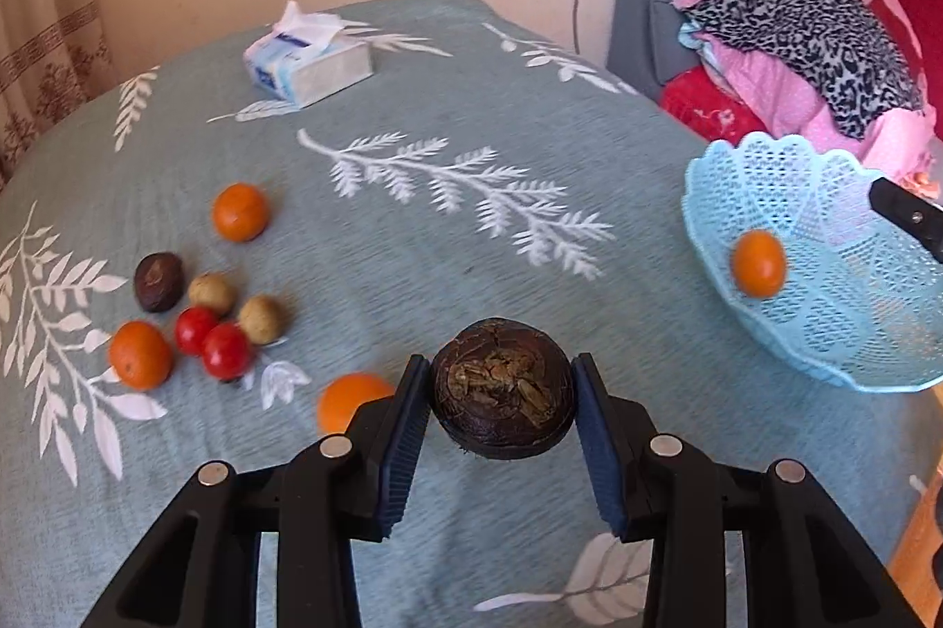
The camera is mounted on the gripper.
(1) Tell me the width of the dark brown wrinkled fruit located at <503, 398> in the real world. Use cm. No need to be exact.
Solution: 4 cm
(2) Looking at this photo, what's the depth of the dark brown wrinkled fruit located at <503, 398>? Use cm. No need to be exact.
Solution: 10 cm
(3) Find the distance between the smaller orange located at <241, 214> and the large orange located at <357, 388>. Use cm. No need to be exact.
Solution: 15 cm
